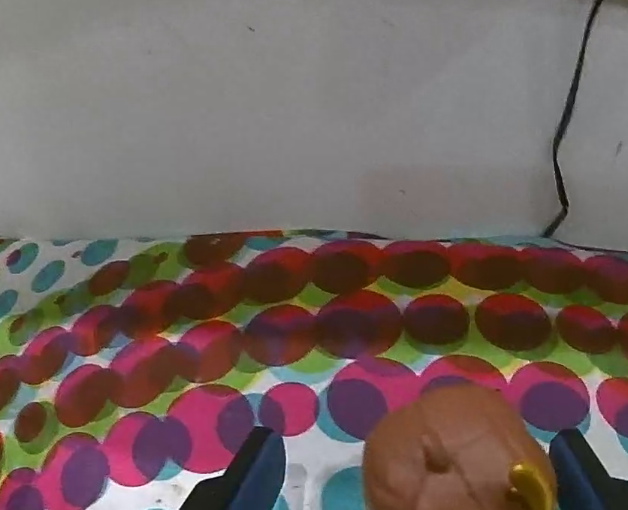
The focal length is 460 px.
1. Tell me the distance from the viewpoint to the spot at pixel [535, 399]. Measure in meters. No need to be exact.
about 0.14 meters
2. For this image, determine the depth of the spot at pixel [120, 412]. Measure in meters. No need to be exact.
about 0.16 meters
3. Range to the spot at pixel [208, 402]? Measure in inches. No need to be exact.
about 6 inches
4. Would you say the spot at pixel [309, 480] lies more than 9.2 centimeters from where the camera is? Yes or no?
yes
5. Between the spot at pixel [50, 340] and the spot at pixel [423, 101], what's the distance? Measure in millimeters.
about 197 millimeters
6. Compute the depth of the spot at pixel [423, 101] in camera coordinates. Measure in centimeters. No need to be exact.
about 17 centimeters
